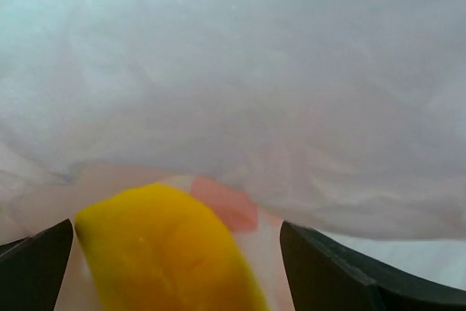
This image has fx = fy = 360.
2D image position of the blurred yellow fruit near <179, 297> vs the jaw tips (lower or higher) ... lower
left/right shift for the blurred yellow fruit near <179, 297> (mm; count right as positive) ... 2
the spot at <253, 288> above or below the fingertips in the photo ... below
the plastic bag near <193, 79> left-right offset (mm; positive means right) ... 7
